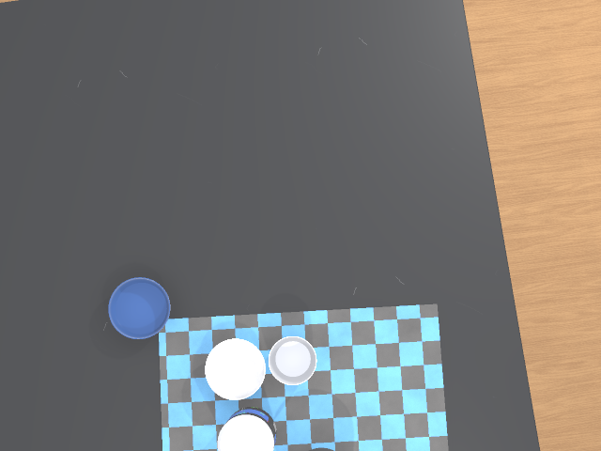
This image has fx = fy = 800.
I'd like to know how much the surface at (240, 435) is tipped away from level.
approximately 0°

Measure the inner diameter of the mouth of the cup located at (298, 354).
approximately 6.5 cm

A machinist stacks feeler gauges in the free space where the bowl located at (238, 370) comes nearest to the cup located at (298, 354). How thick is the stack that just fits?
approximately 0.8 cm

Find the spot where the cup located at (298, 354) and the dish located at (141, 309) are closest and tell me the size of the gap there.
approximately 15.7 cm

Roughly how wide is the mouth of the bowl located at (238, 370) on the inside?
approximately 8.3 cm

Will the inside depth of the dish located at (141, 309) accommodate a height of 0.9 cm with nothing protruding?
yes

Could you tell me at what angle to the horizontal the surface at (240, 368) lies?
approximately 0°

